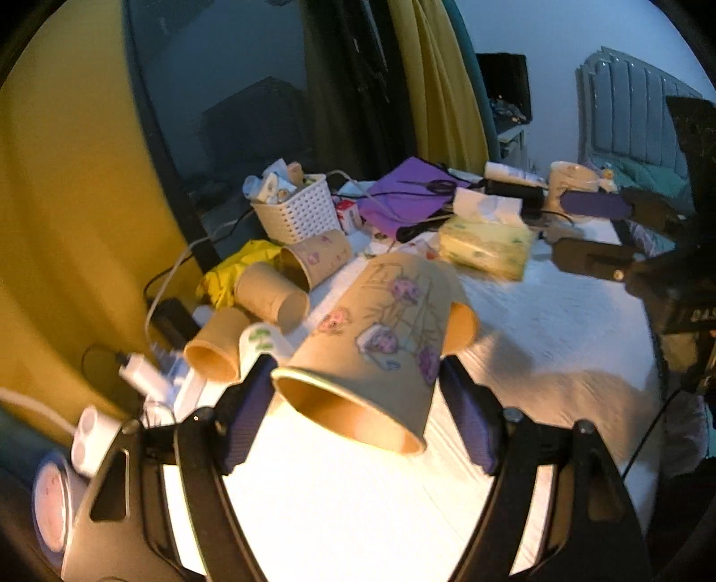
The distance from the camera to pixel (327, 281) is 389 mm.
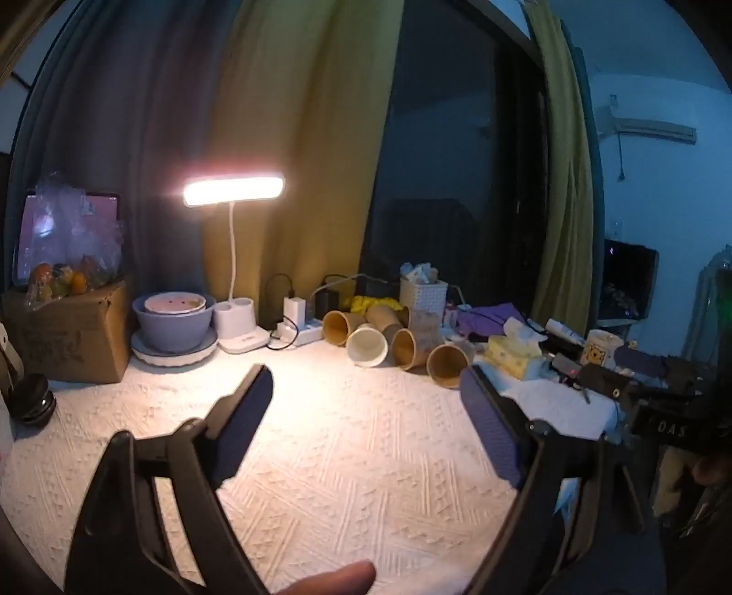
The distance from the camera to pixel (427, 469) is 259 mm.
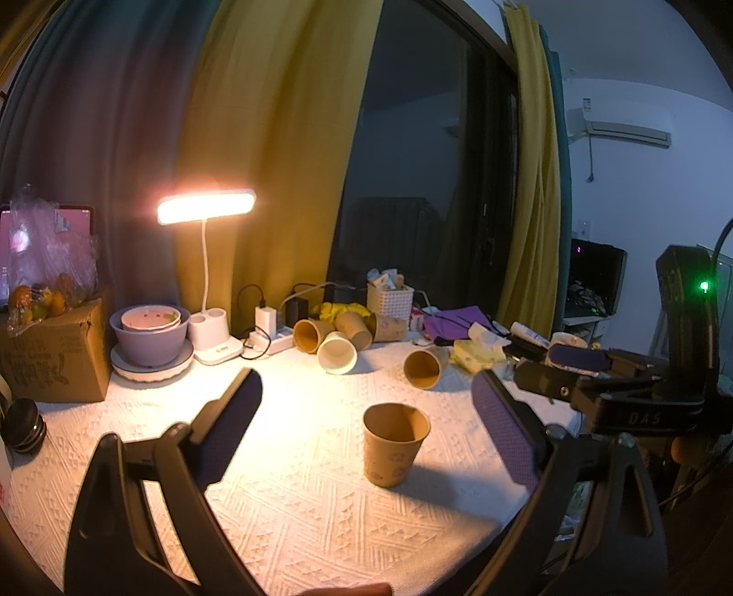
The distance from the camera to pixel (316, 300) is 694 mm.
